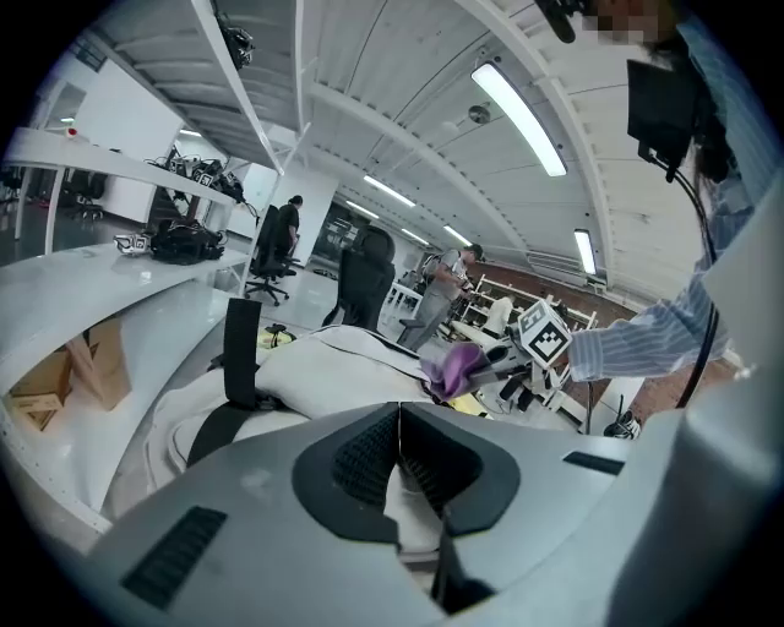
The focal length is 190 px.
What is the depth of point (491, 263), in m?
4.844
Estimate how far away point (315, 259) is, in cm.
459.9
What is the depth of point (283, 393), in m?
0.163
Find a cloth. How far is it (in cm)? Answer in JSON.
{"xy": [467, 358], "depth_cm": 34.0}
